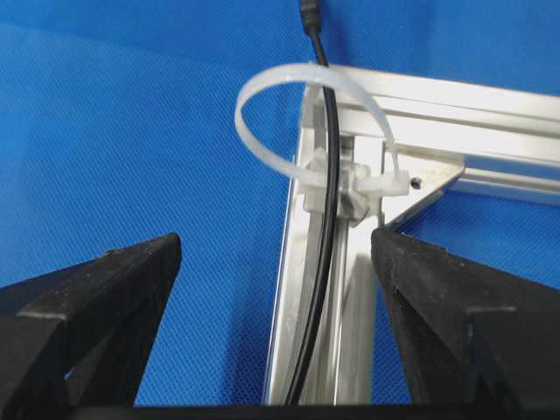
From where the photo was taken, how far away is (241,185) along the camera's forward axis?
0.218 m

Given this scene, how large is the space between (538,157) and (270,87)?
0.107 m

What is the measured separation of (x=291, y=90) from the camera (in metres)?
0.237

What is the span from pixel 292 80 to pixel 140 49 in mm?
132

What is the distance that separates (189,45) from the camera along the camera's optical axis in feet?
0.803

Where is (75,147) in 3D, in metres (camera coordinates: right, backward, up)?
(-0.078, -0.221, 0.027)

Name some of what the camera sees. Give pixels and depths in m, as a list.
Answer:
- whitish arch (306, 79): 0.131 m

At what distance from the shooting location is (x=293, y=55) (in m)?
0.245

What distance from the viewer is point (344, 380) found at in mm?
165

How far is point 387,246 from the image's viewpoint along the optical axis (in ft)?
0.476

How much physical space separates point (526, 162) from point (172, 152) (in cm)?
12.9

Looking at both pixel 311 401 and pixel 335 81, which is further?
pixel 311 401

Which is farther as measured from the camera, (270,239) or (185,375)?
(270,239)

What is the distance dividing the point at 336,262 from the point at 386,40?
12.2 centimetres

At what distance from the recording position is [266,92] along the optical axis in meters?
0.236

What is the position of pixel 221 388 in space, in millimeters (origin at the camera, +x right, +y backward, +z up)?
(-18, -187, -56)

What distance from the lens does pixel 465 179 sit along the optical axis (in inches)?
8.08

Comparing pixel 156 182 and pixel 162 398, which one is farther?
pixel 156 182
